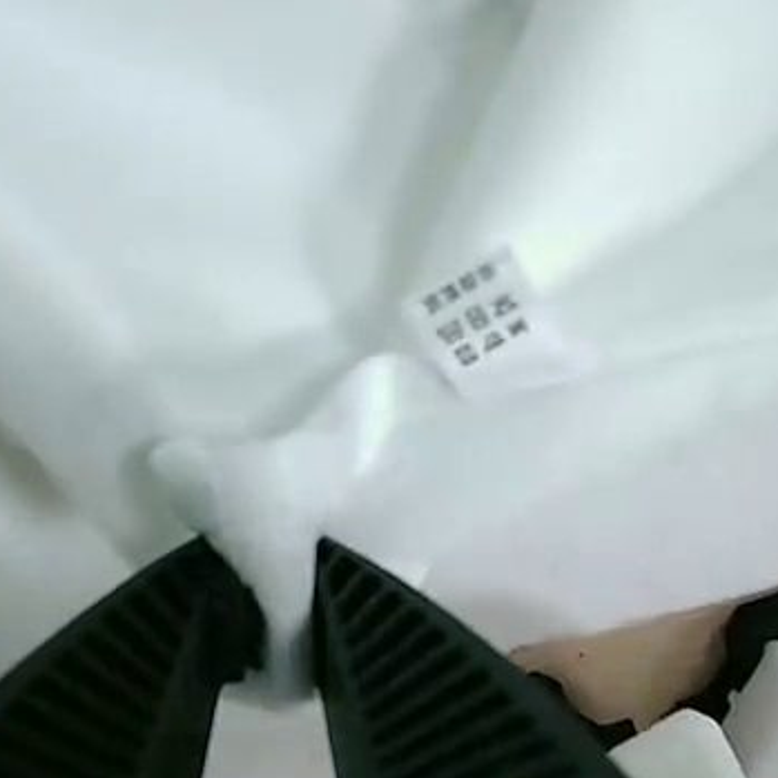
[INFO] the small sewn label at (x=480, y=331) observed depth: 14.4cm
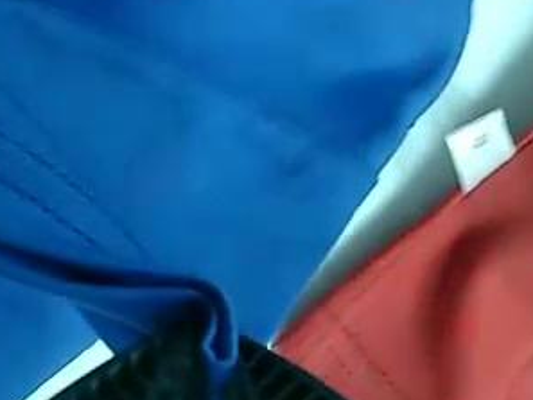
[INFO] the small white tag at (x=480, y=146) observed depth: 19.7cm
